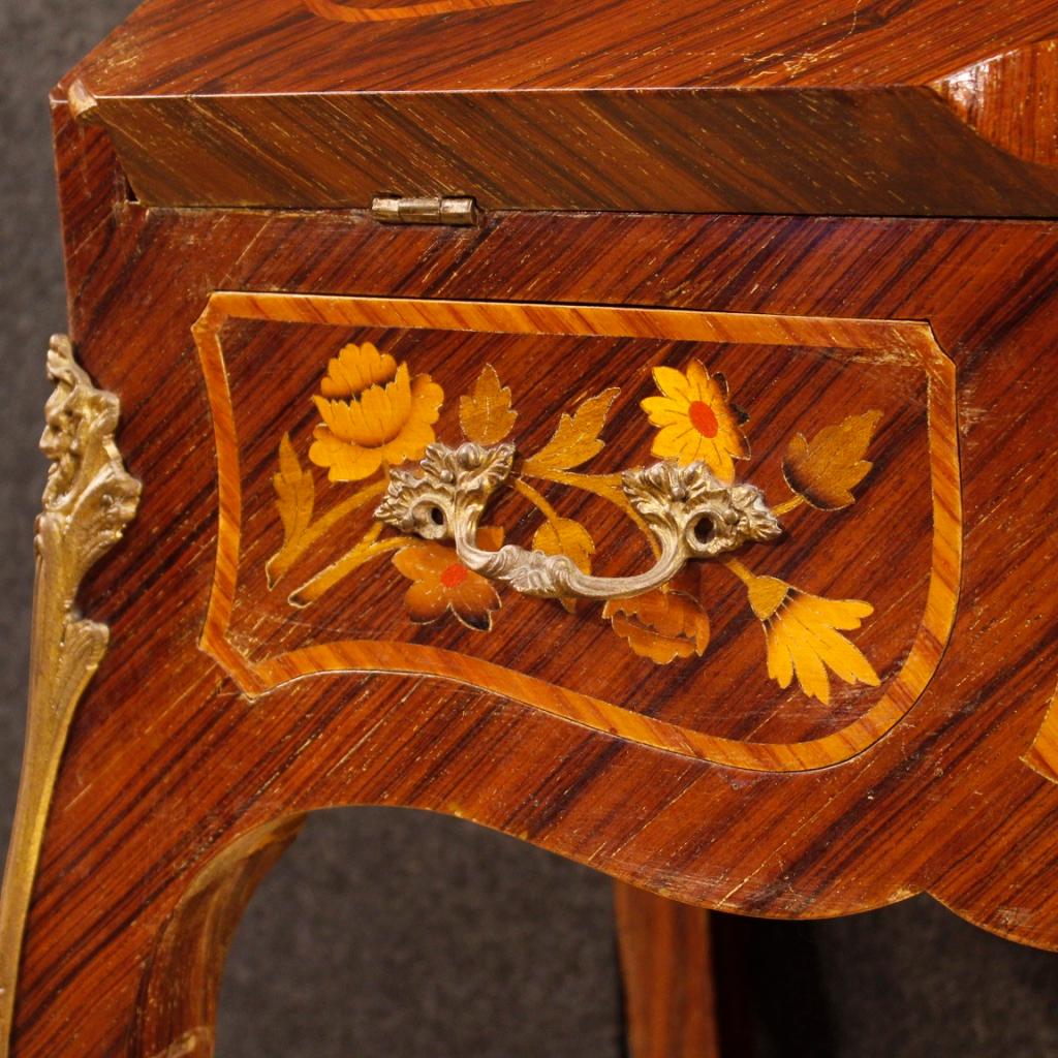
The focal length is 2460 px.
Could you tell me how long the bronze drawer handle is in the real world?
Around 10.9 cm
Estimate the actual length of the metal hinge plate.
Around 2.9 cm
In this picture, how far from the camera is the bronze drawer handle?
Around 67.4 cm
